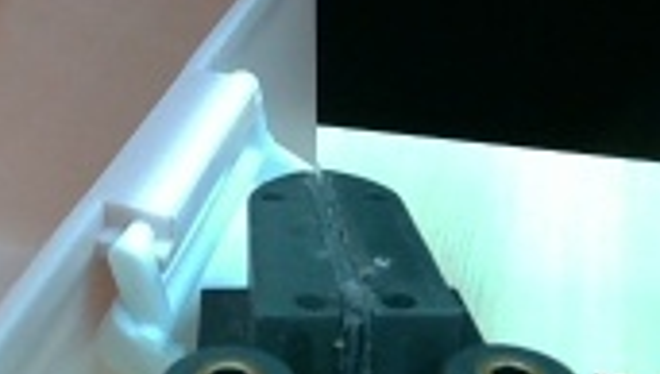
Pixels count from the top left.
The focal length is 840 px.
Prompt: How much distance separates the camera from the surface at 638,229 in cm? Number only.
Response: 29.3

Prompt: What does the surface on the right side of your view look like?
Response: It is a pale, brightly lit surface with a faint greenish tint.

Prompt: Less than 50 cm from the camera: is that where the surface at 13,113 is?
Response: Yes.

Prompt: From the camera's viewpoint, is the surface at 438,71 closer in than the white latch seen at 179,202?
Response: No.

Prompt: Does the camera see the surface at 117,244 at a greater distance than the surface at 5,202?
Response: No.

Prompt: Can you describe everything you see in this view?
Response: At the bottom is a dark gripper-like part with a rounded top, small holes and a rough line down its middle. To its left is a white plastic piece with a hinge- or latch-like fitting, in front of a brownish area. Behind them are a pale, brightly lit surface and a black area at the upper right.

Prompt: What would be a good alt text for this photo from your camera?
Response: Close-up of a dark gripper beside a white plastic fitting that looks like a latch or hinge.

